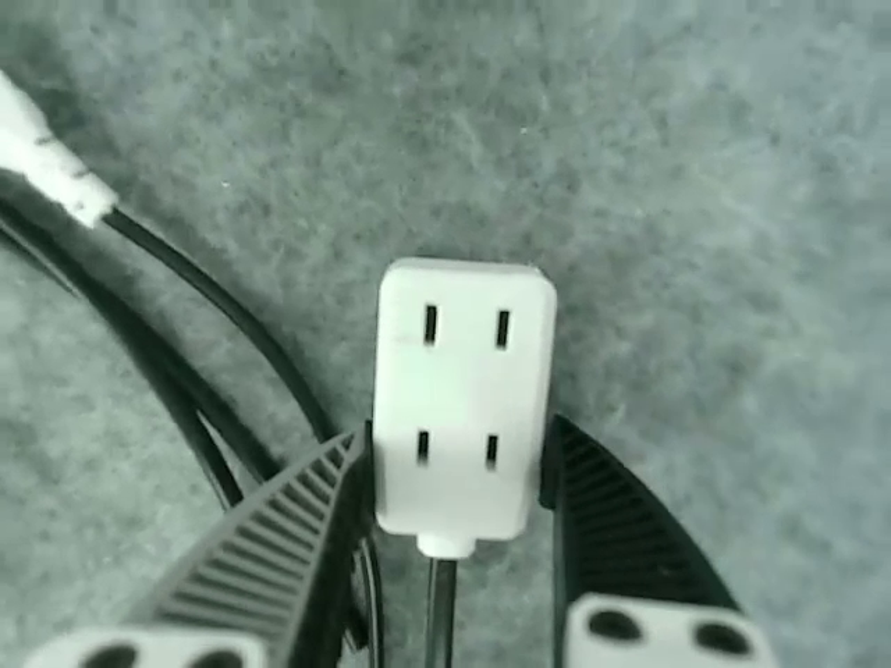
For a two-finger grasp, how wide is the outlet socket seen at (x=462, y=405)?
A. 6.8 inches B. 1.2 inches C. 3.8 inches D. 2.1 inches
B.
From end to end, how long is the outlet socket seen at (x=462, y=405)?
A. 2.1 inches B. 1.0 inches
A.
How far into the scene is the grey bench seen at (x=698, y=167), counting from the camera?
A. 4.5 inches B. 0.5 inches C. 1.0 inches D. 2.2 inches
A.
